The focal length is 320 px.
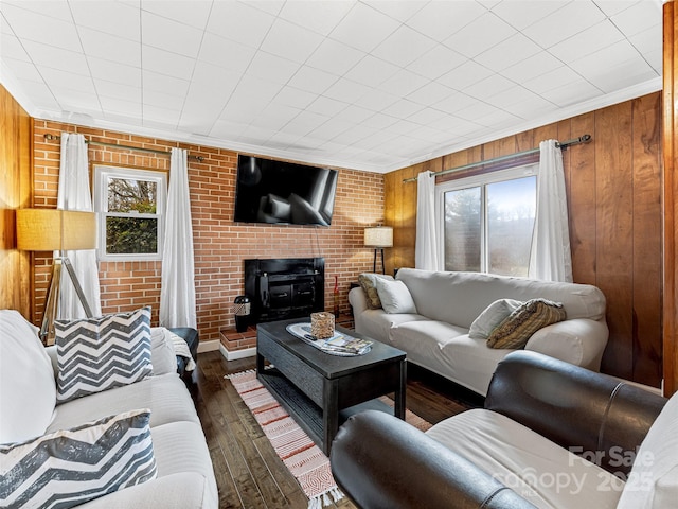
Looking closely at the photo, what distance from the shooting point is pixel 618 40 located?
1.90 metres

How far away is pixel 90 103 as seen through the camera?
267cm

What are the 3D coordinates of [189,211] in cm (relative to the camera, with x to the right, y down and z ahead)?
(-159, -45, 338)

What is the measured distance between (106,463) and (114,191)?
321cm

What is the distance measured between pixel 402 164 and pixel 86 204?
3.72 m

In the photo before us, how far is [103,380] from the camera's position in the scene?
164 cm

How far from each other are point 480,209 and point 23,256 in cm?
443

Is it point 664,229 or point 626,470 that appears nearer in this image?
point 626,470

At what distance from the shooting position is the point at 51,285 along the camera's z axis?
8.14 ft

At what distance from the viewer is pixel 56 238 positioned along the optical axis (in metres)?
2.31

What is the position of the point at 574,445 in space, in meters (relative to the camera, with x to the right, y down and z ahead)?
(0.88, 0.71, 1.19)

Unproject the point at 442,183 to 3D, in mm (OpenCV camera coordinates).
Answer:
(1329, -906, 4098)

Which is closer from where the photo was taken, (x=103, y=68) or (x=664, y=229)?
(x=664, y=229)

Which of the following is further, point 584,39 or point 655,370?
point 655,370

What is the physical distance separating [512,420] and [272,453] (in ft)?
4.25

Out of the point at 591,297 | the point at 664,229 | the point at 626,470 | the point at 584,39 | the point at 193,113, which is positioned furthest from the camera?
the point at 193,113

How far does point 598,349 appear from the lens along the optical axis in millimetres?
2049

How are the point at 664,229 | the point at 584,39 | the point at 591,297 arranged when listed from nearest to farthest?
1. the point at 664,229
2. the point at 584,39
3. the point at 591,297

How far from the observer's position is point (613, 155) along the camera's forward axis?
2588mm

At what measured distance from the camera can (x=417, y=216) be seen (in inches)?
166

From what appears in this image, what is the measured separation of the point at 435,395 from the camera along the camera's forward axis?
99.3 inches

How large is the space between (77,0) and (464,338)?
3.11 metres

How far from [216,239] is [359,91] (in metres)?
2.26
